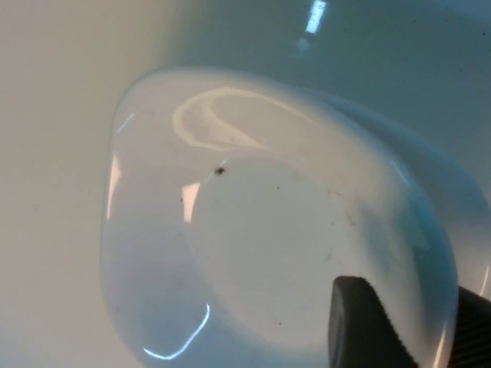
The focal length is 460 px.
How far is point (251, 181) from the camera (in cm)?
18.5
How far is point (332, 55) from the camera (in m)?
0.17
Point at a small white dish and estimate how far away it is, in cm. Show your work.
Pixel: (266, 203)
Edge pixels: (104, 217), (436, 217)
Size in pixels = 436 - 104 = 332 px
Actual size: about 13.6 cm
Distance from the camera = focal length * actual size / size in pixels = 460 * 13.6 / 332 = 18.8 cm
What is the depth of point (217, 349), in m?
0.20
